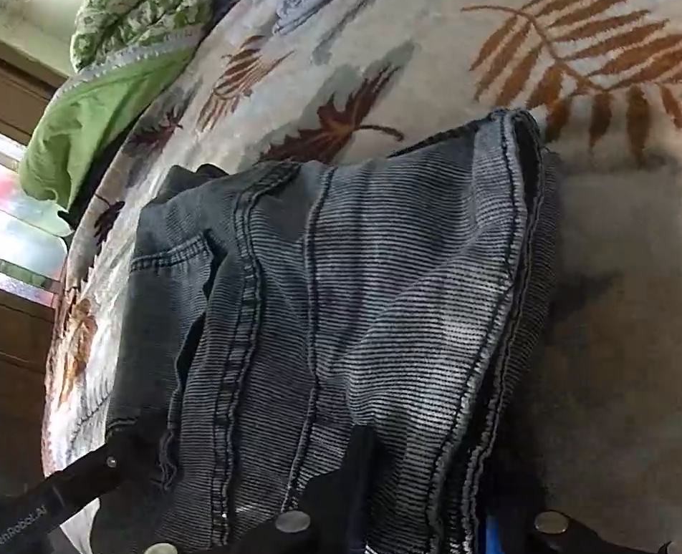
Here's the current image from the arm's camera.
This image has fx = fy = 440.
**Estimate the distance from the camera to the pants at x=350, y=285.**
~128 mm

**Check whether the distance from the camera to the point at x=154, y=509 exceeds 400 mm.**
nope

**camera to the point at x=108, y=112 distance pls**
~531 mm

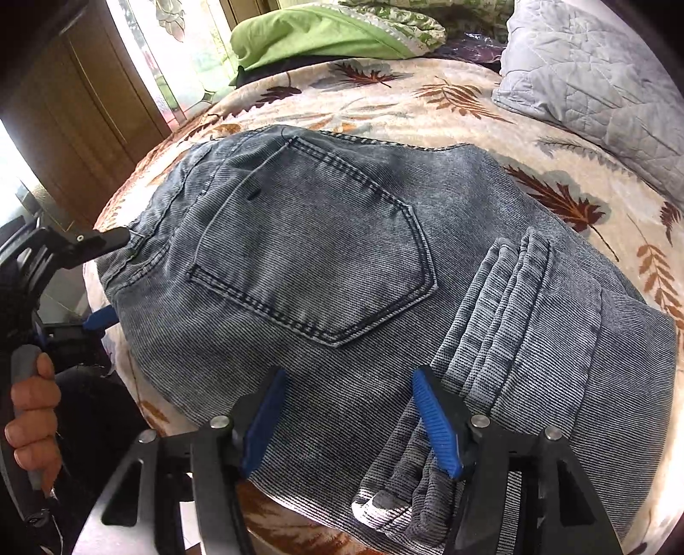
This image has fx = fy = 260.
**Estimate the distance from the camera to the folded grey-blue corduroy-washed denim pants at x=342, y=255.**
~136 mm

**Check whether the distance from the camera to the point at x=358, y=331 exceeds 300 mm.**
nope

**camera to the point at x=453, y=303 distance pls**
~123 mm

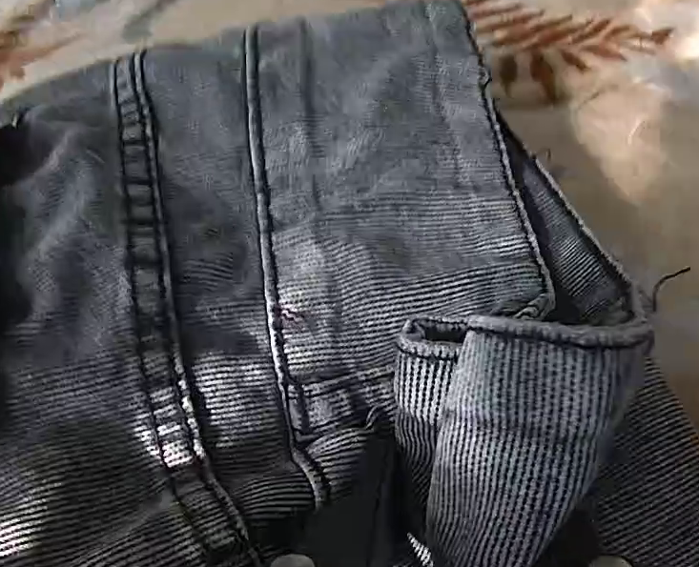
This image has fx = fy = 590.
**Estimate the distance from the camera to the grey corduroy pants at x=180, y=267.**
~134 mm

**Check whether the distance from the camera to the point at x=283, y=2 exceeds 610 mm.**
nope

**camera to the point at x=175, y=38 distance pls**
~322 mm

